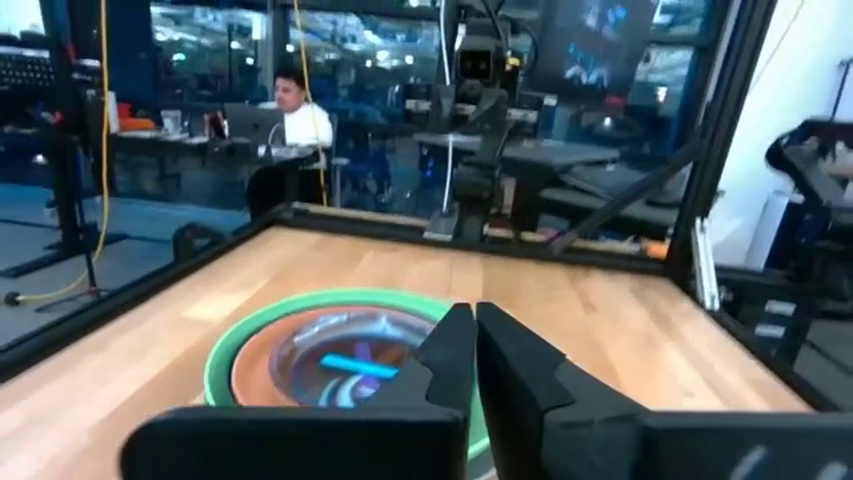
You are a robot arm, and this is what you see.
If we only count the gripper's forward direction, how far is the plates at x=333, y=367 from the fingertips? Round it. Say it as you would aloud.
Eight inches.

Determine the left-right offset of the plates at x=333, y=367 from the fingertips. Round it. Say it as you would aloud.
Left by four inches.

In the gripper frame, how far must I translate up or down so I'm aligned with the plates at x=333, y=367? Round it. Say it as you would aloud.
Down by six inches.

